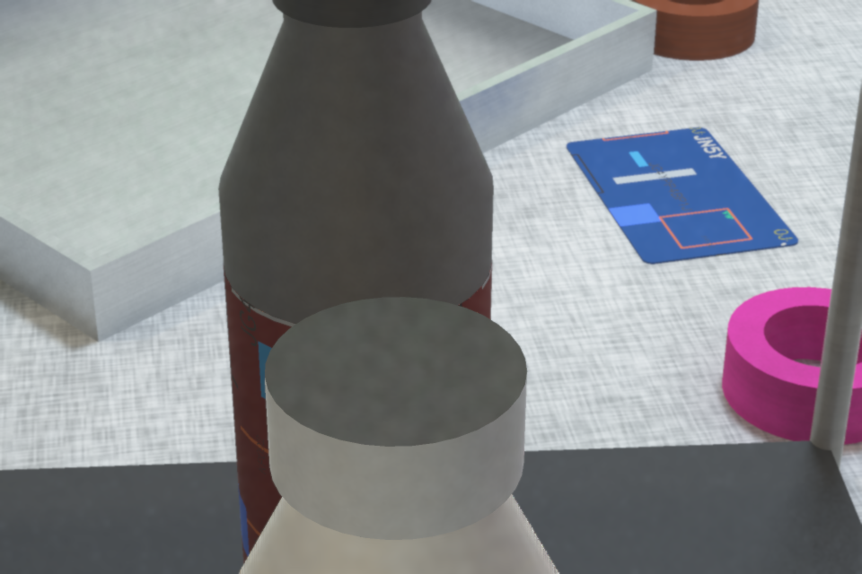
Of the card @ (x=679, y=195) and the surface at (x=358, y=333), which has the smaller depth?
The surface at (x=358, y=333).
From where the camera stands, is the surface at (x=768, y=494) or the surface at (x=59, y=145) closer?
The surface at (x=768, y=494).
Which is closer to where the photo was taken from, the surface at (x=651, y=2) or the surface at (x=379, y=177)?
The surface at (x=379, y=177).
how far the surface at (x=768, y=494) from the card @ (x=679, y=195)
About 172 mm.
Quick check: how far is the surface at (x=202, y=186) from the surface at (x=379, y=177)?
About 293 mm.
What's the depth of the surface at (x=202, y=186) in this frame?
About 615 mm.
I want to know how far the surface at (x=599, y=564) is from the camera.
About 442 mm.
